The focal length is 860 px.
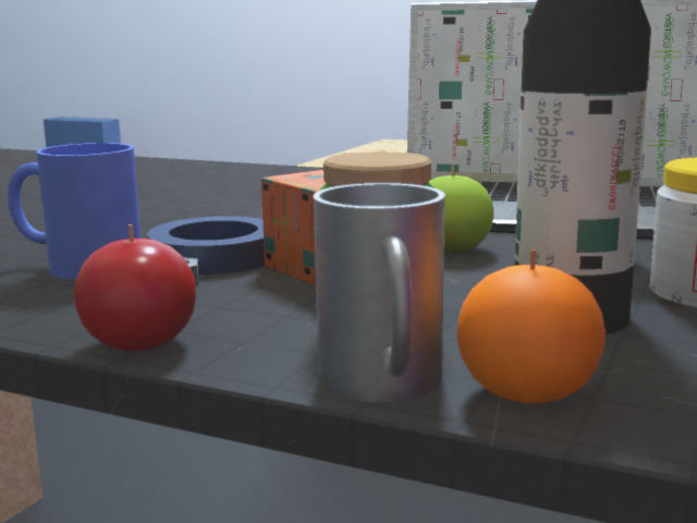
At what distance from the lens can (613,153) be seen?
513 mm

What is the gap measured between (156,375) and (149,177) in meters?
0.712

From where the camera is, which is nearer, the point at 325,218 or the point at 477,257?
the point at 325,218

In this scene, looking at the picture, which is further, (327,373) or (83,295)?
(83,295)

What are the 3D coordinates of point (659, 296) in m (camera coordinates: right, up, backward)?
(0.218, -0.025, -0.602)

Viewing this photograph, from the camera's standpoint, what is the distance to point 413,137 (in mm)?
1046

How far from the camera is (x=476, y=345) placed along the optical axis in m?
0.427

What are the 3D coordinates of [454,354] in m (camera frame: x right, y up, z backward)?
(0.064, -0.056, -0.514)

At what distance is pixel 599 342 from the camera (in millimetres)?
425

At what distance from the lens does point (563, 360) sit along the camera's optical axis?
0.412 metres

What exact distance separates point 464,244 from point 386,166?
0.747 ft

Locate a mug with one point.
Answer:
[366, 290]

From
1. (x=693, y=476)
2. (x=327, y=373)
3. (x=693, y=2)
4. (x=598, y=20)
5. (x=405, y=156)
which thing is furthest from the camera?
(x=693, y=2)

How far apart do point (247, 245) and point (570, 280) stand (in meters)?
0.328

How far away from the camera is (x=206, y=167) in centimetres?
123.7

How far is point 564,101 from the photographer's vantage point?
508 mm

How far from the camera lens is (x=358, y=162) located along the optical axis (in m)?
0.529

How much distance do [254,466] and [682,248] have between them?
4.403 feet
